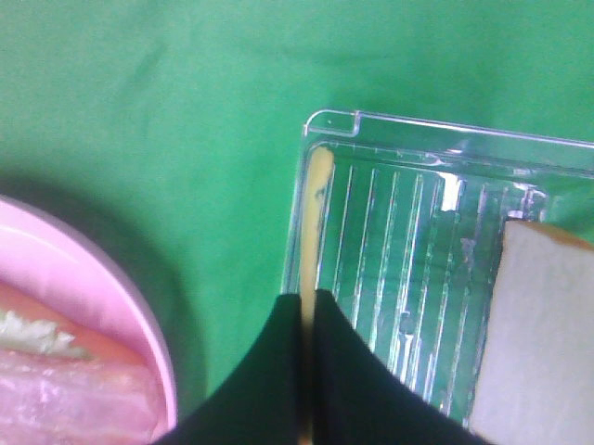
Input: So how far away from us is point column 576, row 105 in this picture? In cm, please.
Output: 23.0 centimetres
Input: So how far away from us is point column 500, row 28 in this picture? In cm, please.
Output: 22.4 centimetres
Input: So how far away from us is point column 252, row 394 in this picture? In cm, please.
Output: 7.4 centimetres
Input: So how far away from us is point column 400, row 254 in this picture? In cm, please.
Output: 23.4 centimetres
Input: So how far away from us is point column 101, row 316 in this picture? In cm, please.
Output: 22.1 centimetres
